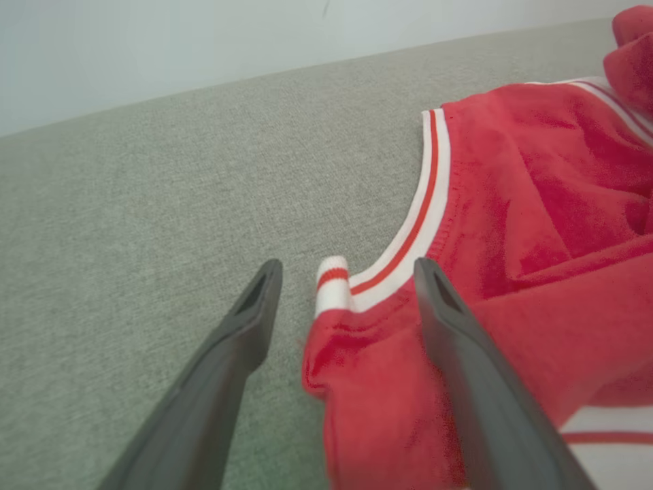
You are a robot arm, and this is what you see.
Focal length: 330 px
Could you estimate how far the spot at (69, 171) is from the camera?
182 mm
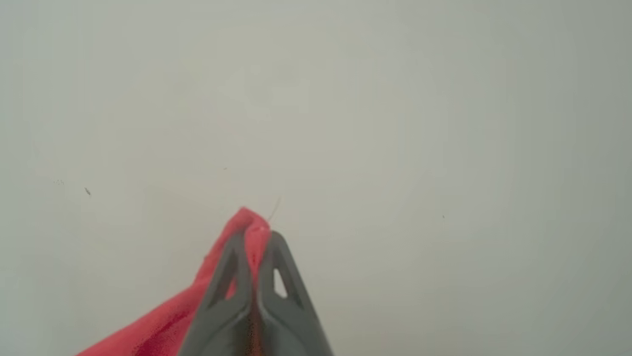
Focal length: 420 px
Could you estimate how far the spot at (159, 138) is from the camera?
419 mm
